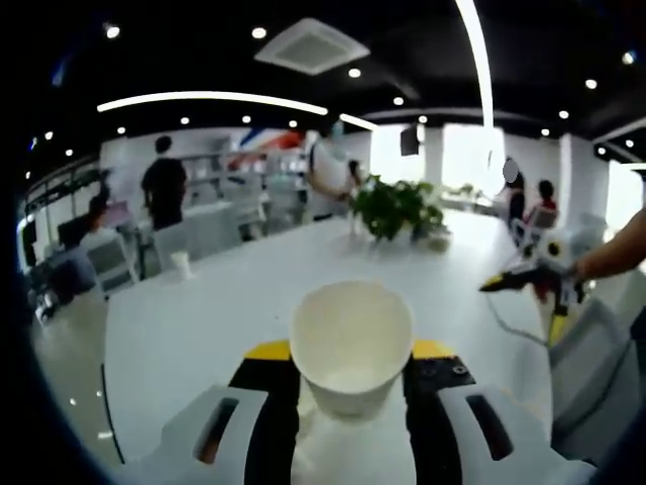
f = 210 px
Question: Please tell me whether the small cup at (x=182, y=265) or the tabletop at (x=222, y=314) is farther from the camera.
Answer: small cup

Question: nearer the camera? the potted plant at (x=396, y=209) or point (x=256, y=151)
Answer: potted plant at (x=396, y=209)

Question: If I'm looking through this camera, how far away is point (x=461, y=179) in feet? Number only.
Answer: 14.8

